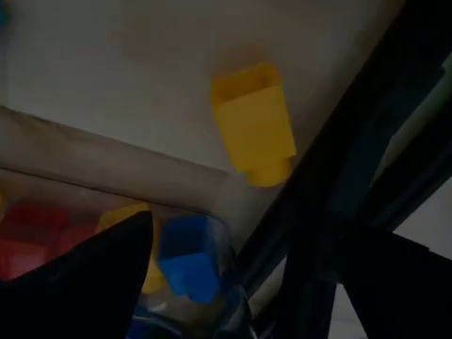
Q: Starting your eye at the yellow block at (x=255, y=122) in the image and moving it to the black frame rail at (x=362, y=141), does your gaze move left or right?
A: right
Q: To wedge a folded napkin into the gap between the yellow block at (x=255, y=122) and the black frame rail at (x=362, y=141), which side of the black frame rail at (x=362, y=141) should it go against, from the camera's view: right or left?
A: left
